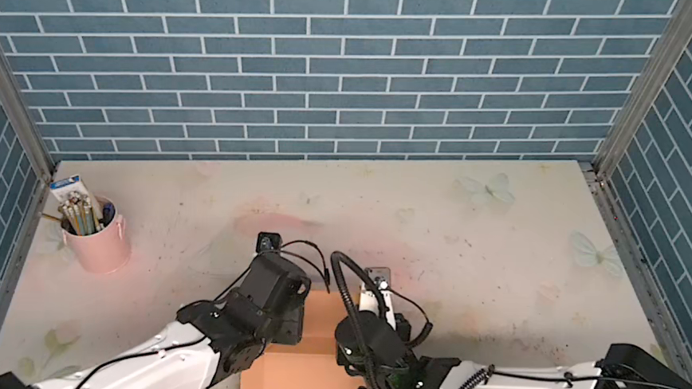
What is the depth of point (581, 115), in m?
1.184
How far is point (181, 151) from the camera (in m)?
1.246
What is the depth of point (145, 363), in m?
0.538
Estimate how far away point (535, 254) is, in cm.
110.1
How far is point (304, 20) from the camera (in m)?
1.008
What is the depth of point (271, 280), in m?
0.660
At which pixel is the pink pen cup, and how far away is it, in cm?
(108, 249), 104.2 cm
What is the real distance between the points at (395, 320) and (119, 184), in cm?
69.3
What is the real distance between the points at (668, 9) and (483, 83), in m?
0.320
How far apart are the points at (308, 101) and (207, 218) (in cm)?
30.1
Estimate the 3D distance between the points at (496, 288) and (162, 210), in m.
0.652
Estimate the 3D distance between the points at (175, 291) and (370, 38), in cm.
56.7
